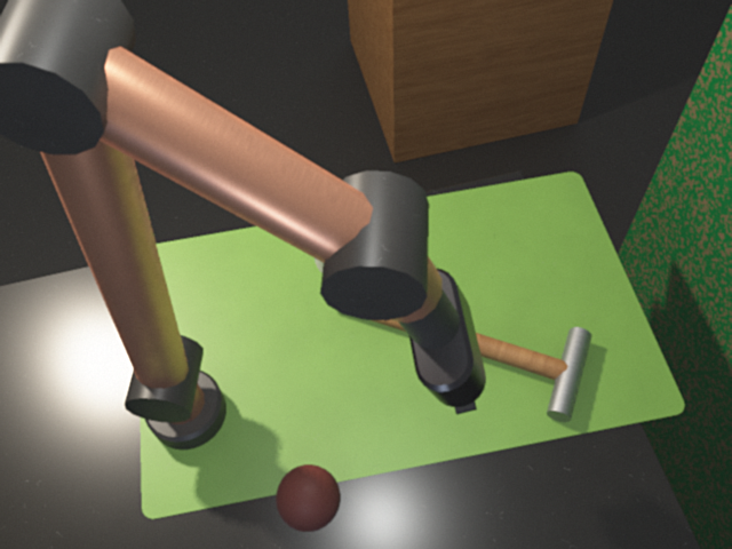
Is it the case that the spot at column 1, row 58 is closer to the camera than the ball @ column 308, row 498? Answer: yep
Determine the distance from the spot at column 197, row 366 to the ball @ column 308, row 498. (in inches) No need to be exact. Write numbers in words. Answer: seven inches
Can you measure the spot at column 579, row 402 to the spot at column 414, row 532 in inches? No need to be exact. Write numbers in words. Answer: nine inches
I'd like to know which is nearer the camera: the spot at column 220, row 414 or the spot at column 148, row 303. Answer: the spot at column 148, row 303
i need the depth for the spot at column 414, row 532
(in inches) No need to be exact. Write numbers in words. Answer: thirty inches
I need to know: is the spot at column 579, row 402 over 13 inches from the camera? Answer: yep
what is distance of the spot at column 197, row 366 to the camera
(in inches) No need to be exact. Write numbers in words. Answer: twenty-nine inches
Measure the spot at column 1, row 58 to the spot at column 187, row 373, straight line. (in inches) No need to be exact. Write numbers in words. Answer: seventeen inches
